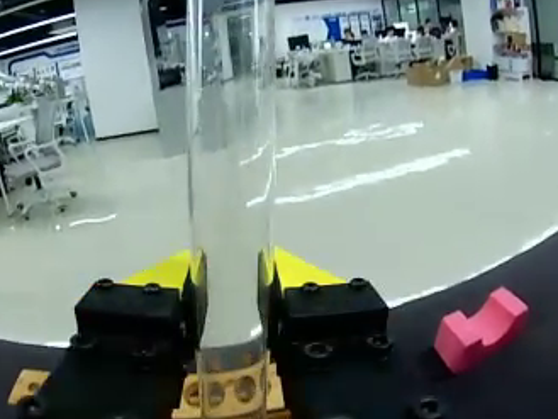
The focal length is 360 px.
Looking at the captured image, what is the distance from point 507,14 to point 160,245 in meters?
5.87

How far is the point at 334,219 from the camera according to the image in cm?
221.3

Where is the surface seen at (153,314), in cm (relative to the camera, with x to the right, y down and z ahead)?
(-3.0, 2.7, 8.3)

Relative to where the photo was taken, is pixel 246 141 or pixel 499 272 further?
pixel 499 272

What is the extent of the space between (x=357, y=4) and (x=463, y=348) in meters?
5.66

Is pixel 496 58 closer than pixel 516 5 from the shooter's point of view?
No

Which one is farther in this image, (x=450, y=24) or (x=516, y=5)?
(x=450, y=24)

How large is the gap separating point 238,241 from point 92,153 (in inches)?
181.77

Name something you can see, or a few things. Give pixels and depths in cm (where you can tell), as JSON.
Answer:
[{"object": "pink block", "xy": [480, 328], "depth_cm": 27.1}, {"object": "clear test tube", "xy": [233, 117]}]

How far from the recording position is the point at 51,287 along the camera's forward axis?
1.66 meters

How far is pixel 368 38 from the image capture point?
496.9 cm

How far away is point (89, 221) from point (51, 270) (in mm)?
669

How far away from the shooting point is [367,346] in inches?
3.31

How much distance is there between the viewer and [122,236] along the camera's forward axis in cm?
219.4

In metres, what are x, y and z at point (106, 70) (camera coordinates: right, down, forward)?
(-2.362, -1.816, 4.204)

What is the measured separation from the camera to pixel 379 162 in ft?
9.60

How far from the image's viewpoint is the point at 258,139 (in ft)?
0.30

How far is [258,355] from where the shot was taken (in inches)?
4.18
